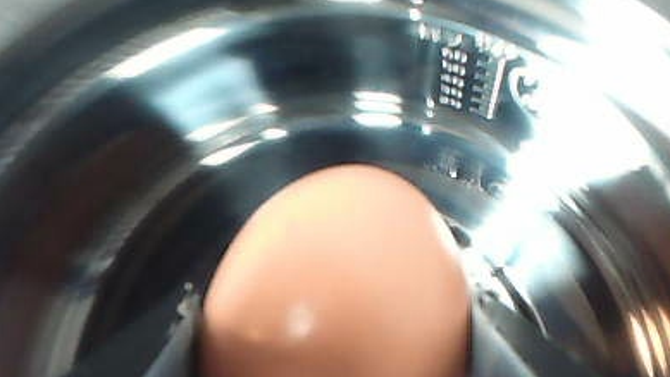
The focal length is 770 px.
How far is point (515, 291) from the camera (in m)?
0.220
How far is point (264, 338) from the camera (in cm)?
10.9
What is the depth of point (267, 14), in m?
0.192
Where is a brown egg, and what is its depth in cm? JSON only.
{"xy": [333, 343], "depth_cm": 10.7}
